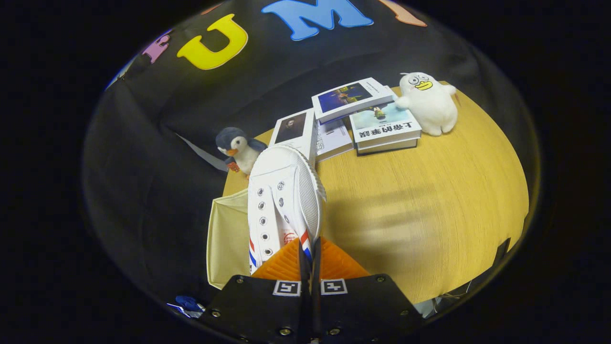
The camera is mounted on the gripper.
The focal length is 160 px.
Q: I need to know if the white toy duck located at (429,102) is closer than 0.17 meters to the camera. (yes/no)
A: no
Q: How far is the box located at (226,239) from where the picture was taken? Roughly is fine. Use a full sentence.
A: In camera coordinates, the box located at (226,239) has a depth of 0.34 meters.
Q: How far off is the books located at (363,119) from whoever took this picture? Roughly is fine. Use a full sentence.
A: The books located at (363,119) is at a depth of 0.38 meters.
